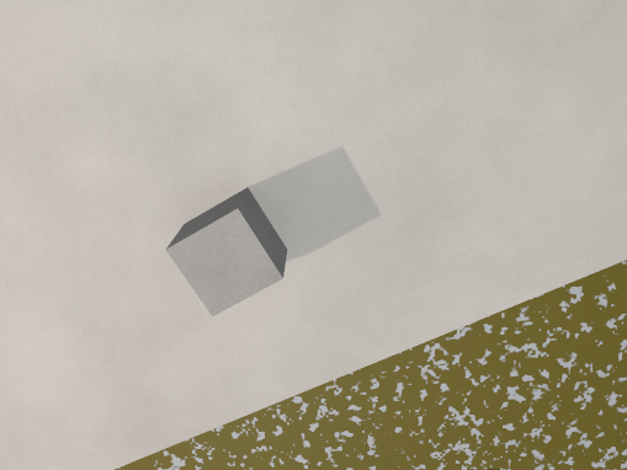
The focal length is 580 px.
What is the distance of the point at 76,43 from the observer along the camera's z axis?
16.8cm

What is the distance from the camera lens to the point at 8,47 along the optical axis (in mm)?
169

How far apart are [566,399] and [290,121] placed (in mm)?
137

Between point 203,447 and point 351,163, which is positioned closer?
point 351,163

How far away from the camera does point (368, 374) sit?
0.20 metres

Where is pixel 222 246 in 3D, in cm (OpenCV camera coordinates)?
(-2.5, 0.3, 16.2)

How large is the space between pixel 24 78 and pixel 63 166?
0.03 m

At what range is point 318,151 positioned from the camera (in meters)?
0.18

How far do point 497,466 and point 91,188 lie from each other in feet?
0.57

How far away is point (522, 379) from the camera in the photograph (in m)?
0.20

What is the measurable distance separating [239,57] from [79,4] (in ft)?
0.16

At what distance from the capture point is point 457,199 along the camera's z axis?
7.18 inches

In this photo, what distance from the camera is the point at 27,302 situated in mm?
195

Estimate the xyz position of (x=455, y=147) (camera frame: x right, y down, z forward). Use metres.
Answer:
(0.043, -0.027, 0.177)

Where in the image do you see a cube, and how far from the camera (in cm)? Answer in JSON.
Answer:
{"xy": [229, 252], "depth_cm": 16.3}

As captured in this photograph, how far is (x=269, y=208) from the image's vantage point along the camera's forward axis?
0.18 m
